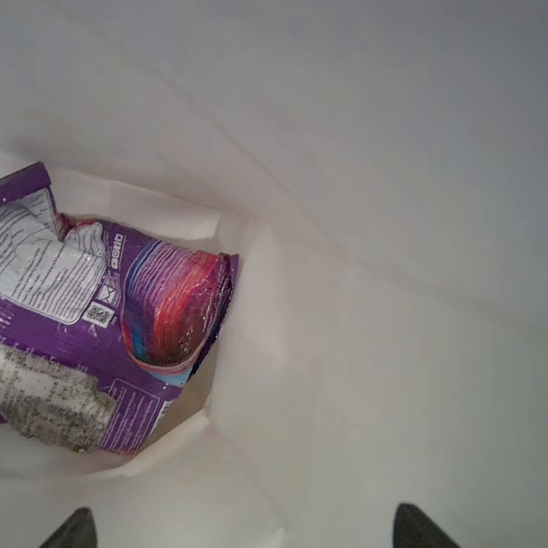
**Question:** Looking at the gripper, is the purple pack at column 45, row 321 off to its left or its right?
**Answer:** Confirmed: left.

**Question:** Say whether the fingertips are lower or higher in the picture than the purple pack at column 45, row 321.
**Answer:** The fingertips are lower in the picture.

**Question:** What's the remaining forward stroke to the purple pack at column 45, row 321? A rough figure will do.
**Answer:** Approximately 101 millimeters.

